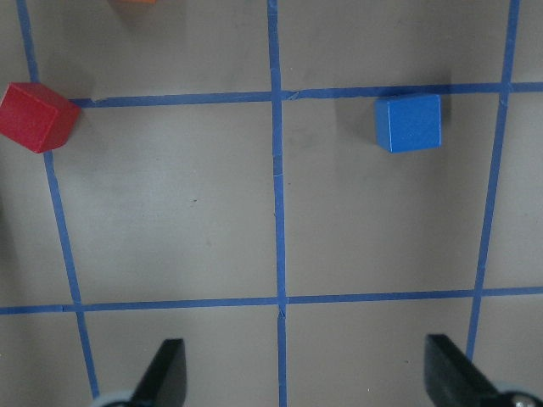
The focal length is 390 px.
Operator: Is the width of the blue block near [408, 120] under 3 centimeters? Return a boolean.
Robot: false
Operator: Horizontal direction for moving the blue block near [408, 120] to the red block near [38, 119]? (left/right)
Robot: left
